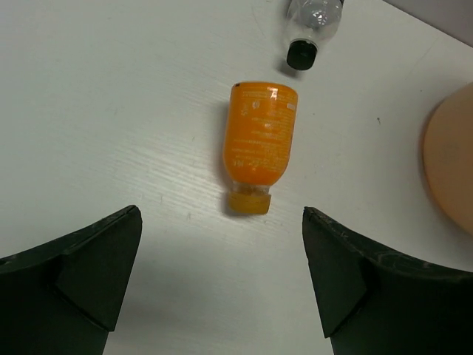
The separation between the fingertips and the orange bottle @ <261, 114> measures 12.6cm.
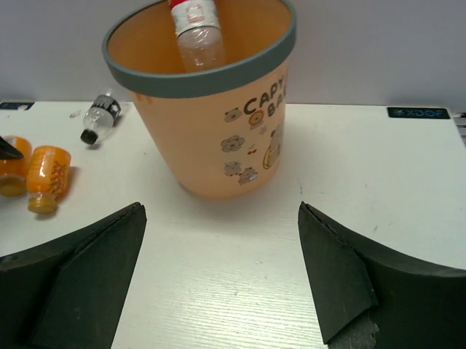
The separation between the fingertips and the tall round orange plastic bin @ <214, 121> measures 20.6cm.
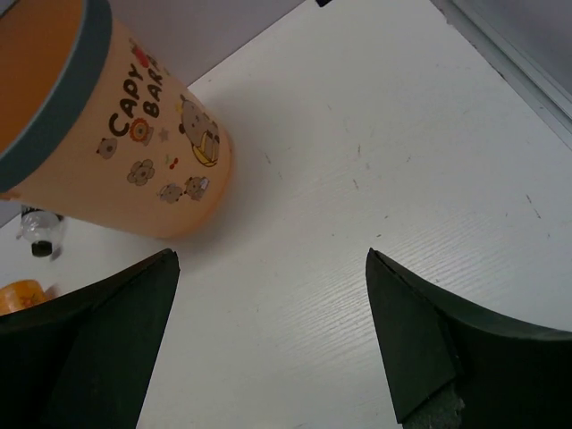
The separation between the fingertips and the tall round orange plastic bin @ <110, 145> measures 25.8cm.
